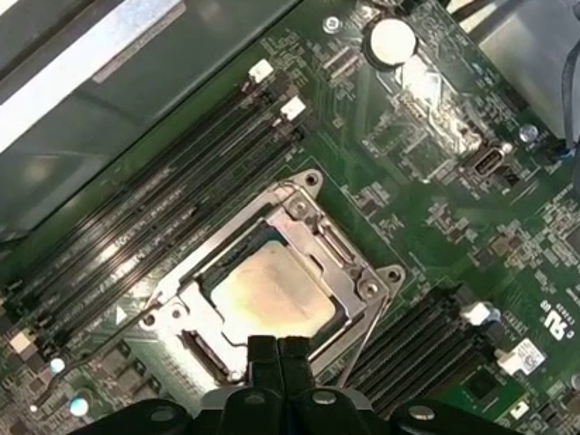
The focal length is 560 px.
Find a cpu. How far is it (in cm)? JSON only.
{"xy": [269, 294], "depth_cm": 23.7}
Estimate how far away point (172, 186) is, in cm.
24.4
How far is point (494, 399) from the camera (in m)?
0.217
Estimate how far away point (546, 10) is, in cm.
26.5
